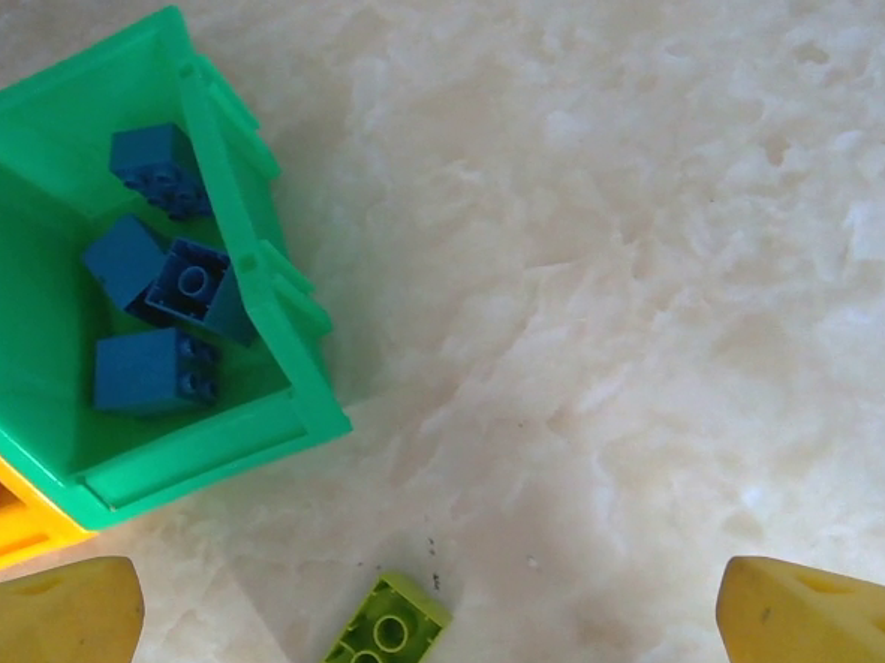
Panning which way, right or left, would carry the small blue lego at [151, 373] out of view before it ever reaches the centre? right
If the small blue lego at [151, 373] were pushed a little toward the right edge of the frame, would it get farther from the centre? no
If the camera turned toward the larger blue lego at [125, 261] and badly overshot, from which edge of the view would the larger blue lego at [125, 261] leave, left or right? right
To tow the larger blue lego at [125, 261] toward the nearer side edge of the picture, do you pull it left? yes
